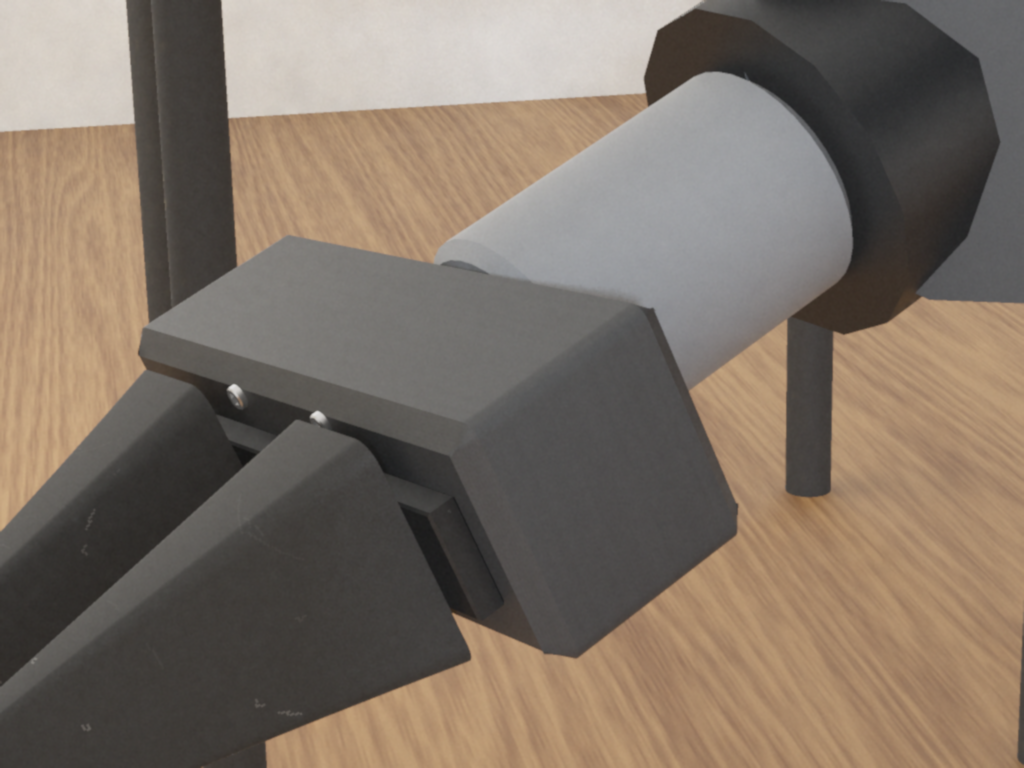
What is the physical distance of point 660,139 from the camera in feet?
1.600

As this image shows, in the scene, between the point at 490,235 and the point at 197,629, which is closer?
the point at 197,629

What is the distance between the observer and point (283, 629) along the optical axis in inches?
16.63

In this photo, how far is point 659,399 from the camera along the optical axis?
424 mm

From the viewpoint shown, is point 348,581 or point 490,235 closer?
point 348,581

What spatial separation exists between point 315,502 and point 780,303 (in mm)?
121

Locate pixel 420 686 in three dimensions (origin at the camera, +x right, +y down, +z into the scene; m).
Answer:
(-0.047, 0.154, 1.255)

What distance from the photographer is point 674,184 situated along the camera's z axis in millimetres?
480

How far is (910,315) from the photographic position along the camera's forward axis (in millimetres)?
1876

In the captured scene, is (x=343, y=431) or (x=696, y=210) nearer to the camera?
(x=343, y=431)

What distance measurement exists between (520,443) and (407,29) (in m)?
2.299

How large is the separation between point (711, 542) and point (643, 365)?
3.6 centimetres

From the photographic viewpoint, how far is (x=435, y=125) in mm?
2600

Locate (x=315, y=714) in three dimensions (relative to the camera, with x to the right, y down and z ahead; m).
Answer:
(-0.034, 0.058, 0.429)

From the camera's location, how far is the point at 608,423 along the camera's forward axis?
419mm

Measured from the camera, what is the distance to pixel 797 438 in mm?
1495

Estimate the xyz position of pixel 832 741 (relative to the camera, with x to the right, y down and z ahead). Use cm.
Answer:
(15.4, 17.2, 118.4)

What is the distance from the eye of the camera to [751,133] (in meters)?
0.488

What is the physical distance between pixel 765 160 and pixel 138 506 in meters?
0.140

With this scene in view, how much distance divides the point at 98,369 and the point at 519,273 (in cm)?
136.0

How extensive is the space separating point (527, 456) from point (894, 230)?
117mm
